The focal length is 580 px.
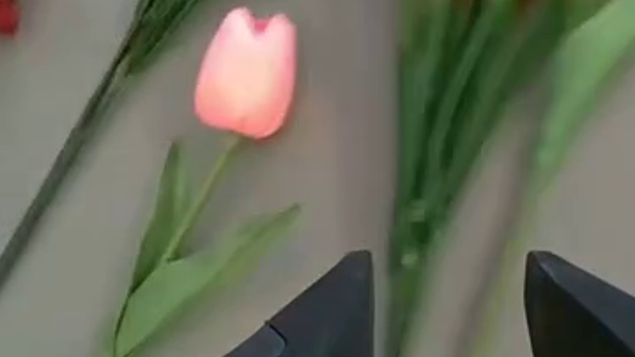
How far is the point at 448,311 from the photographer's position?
18.7 centimetres

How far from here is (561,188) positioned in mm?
183

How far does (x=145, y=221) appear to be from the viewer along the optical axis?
240mm

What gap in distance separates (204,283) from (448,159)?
3.88 inches

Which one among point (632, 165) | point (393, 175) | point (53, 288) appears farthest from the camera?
point (53, 288)

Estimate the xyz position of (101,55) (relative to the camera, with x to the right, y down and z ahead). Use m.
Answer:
(-0.094, -0.055, 0.271)

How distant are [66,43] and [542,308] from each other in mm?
256

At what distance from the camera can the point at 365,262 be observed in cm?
9.9

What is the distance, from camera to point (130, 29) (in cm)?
26.4

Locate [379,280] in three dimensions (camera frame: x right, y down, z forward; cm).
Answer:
(2.2, 3.5, 19.9)

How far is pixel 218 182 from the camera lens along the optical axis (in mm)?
232

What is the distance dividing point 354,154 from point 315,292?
0.132m

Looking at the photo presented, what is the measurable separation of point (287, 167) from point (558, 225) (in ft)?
0.333

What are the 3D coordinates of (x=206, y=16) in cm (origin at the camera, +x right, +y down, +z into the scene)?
(-4.6, -6.9, 25.5)

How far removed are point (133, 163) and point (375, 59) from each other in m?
0.109

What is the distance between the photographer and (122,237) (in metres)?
0.242

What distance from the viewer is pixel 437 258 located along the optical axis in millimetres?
193

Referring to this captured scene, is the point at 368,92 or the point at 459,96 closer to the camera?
the point at 459,96

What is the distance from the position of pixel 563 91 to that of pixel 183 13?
0.534 feet

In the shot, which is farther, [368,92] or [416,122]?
[368,92]

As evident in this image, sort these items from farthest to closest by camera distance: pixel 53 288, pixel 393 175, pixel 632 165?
pixel 53 288 → pixel 393 175 → pixel 632 165

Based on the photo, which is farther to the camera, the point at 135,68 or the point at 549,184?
the point at 135,68

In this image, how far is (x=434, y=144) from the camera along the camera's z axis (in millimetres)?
188
